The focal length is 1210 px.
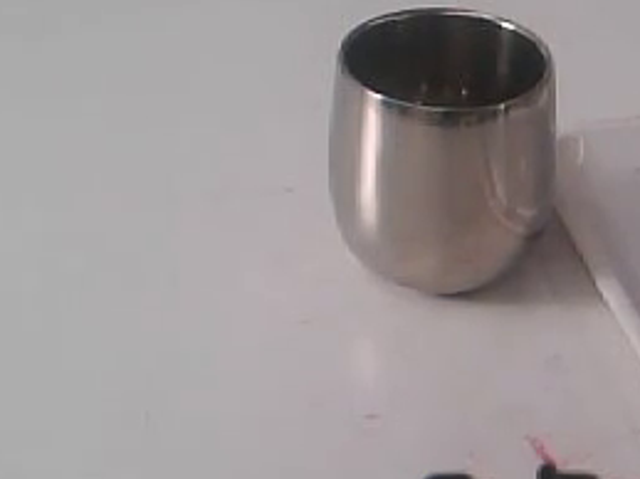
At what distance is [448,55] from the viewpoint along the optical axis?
1.518 ft

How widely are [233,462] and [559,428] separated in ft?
0.35

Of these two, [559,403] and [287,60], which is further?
[287,60]

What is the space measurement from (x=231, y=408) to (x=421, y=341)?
0.233 feet

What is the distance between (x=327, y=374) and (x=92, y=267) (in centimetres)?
10.9

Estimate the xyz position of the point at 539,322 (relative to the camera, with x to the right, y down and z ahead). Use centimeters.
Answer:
(8.0, 3.0, 44.0)

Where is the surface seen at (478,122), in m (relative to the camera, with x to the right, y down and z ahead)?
(0.052, -0.039, 0.399)

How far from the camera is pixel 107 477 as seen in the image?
0.40 meters

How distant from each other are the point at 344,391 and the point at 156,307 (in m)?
0.08

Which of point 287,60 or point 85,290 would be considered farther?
point 287,60

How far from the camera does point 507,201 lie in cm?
42.1

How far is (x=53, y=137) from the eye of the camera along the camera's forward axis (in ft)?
1.82

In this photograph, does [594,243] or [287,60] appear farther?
[287,60]

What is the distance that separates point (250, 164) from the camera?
0.53 m

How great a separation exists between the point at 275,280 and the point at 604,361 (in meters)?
0.13

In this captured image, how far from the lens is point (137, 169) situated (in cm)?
53.2

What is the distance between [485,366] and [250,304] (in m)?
0.09

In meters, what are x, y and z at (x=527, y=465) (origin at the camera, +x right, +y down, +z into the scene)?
(0.066, 0.073, 0.385)

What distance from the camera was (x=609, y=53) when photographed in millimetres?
600

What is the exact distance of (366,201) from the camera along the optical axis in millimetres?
430

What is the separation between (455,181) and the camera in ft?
1.35
